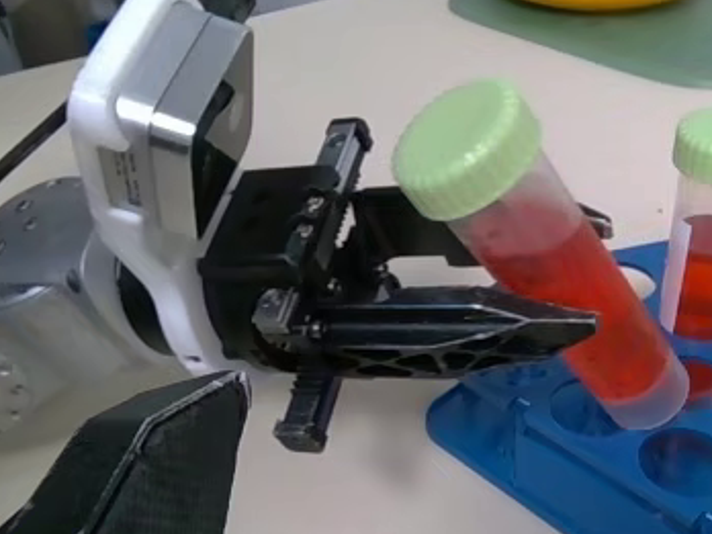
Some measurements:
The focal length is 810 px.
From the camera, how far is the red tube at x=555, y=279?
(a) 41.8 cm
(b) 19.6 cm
b
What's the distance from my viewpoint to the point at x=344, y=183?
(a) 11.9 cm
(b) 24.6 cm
b
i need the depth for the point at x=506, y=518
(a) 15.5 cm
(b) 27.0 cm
b
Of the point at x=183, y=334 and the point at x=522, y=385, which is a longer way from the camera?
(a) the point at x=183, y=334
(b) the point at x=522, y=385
b
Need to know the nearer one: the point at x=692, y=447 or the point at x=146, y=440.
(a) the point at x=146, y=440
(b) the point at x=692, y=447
a
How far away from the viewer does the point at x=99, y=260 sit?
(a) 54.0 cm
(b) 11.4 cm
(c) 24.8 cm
c
